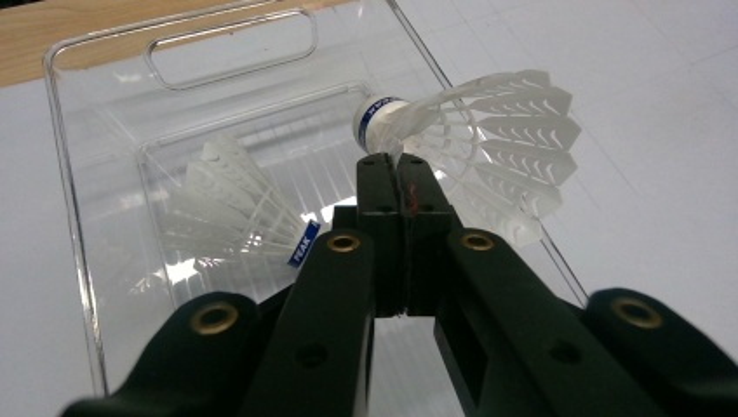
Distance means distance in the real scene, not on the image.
Report the point-to-point distance between the spot at pixel 249,310 and the spot at pixel 543,152. Round it. Reply in plain English. Around 13cm.
How much distance lies between the spot at pixel 408,61 and the spot at pixel 93,372, point to point? Round it. Reply in plain English. approx 26cm
Give the depth of the spot at pixel 249,310 relative to the camera. Round it. Reply in plain English. It's 6cm away.
I'd like the distance from the camera to the spot at pixel 14,325. Round it. Reply in plain English. About 18cm from the camera.
What is the direct line distance between the spot at pixel 14,325 and the spot at pixel 152,58? Round it. Reply in plain English. approx 18cm
How far back from the lens is the spot at pixel 152,58? Round it. Reply in plain English. The spot at pixel 152,58 sits about 25cm away.
How far does the camera sit from the spot at pixel 543,152? Round it. Reply in plain English. I'd estimate 15cm.
